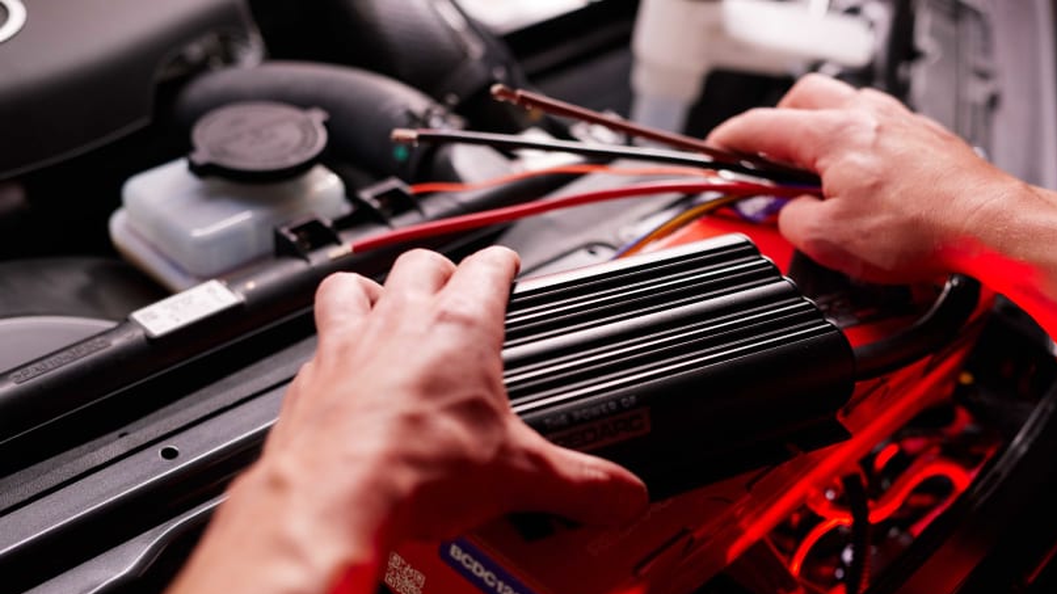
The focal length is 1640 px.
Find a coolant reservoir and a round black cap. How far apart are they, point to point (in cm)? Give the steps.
Coolant reservoir: at (226, 194), depth ≈ 74.2 cm
Round black cap: at (257, 140), depth ≈ 75.1 cm
Offset in the image plane ≈ 2.9 cm
Depth offset = 75.1 - 74.2 = 0.9 cm
Total distance = √(offset in the image plane² + depth offset²) = √(2.9² + 0.9²) = 3.0 cm
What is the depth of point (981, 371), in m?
0.777
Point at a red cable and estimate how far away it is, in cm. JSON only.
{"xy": [569, 199], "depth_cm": 71.5}
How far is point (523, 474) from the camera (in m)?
0.535
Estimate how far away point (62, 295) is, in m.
0.751
